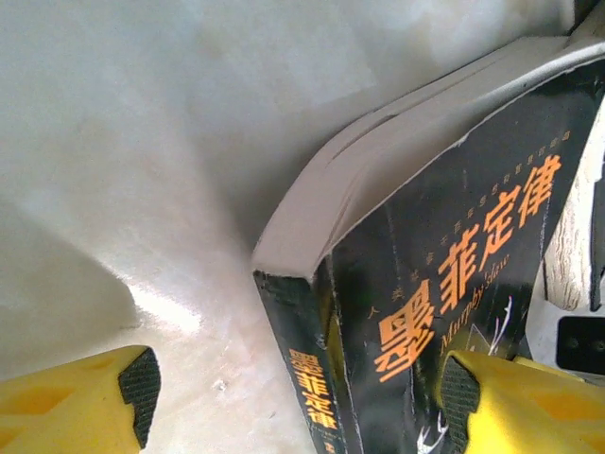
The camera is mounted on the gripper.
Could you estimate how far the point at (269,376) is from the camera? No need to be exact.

0.14 m

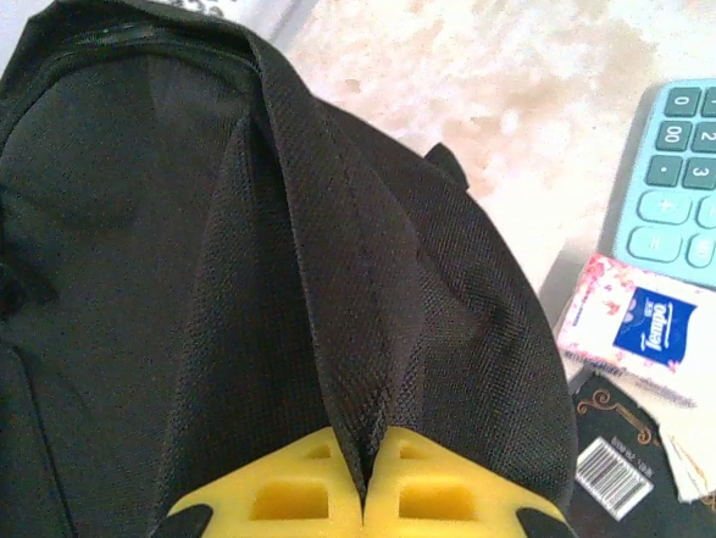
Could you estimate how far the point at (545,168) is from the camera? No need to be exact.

0.30 m

